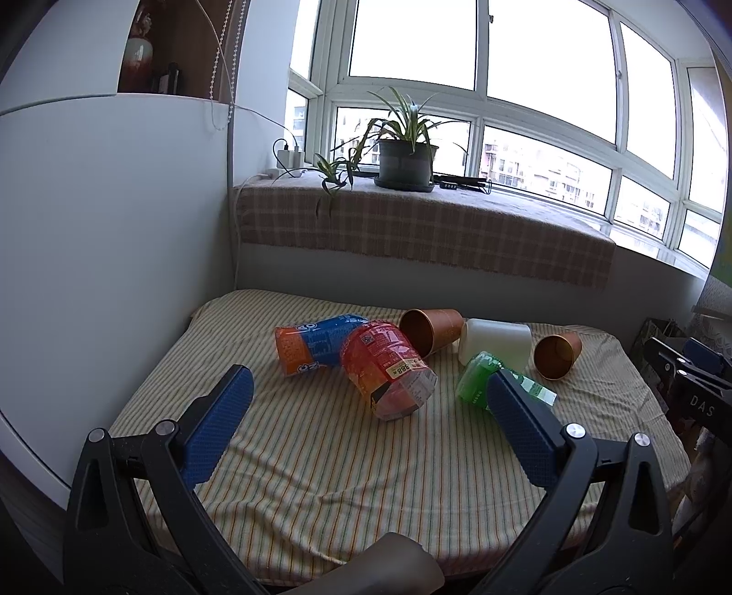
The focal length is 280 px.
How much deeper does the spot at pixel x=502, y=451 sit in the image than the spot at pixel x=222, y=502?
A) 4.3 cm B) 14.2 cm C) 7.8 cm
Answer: C)
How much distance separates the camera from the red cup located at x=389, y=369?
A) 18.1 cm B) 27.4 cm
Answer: B)
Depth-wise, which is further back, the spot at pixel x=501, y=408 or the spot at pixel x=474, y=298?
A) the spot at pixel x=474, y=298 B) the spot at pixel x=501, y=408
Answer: A)
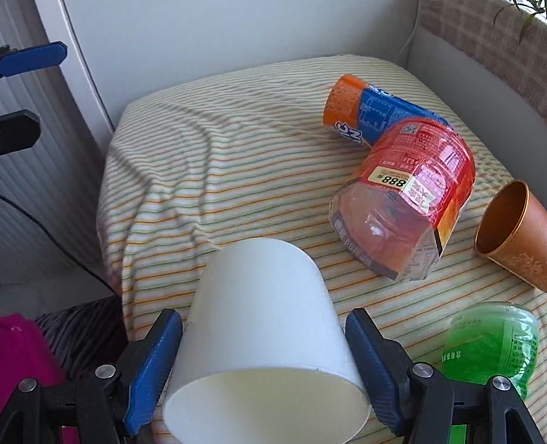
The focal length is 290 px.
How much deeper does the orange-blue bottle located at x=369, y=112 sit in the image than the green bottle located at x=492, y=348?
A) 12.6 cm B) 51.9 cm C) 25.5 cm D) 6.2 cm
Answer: A)
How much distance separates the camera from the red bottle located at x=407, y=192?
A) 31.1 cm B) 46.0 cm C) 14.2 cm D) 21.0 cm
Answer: C)
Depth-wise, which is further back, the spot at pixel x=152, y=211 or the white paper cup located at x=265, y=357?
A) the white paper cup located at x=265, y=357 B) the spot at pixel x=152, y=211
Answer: B)
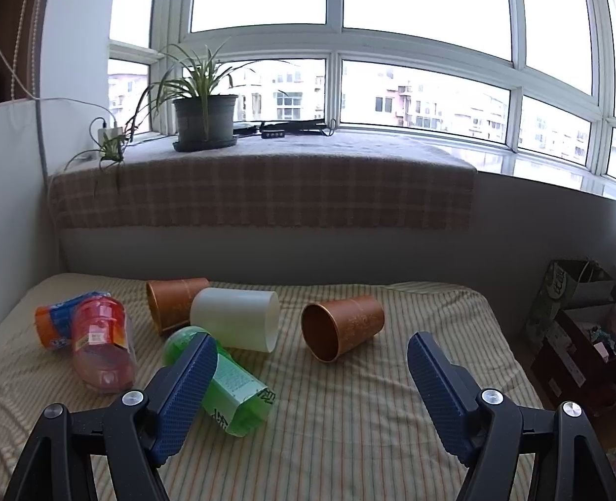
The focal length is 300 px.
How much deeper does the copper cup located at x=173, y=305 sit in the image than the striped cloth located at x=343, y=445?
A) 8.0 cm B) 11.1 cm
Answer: B)
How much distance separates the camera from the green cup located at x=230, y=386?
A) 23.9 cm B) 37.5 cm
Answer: A)
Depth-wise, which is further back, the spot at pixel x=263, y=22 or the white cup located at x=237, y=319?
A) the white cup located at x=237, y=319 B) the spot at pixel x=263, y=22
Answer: B)
